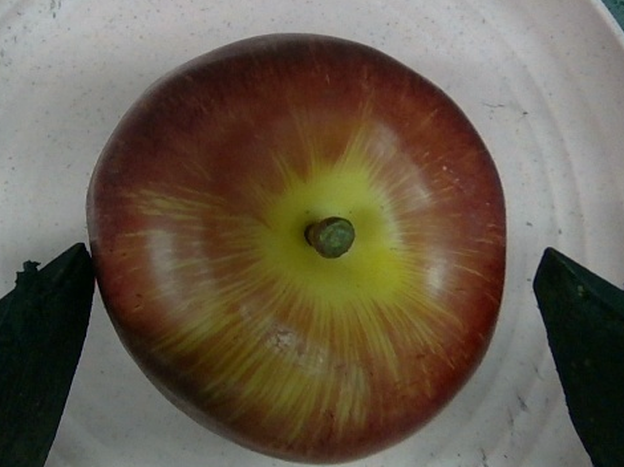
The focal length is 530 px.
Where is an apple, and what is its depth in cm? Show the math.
Pixel: (298, 220)
Endpoints: (149, 89), (453, 393)
Size in the image = √((453 − 149)² + (393 − 89)²) = 430 px
Actual size ≈ 7.0 cm
Distance from the camera = focal length × actual size ÷ size in the image = 530 × 7.0 ÷ 430 = 8.6 cm
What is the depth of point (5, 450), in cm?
7.4
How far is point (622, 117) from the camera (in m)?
0.15
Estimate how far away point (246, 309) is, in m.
0.08
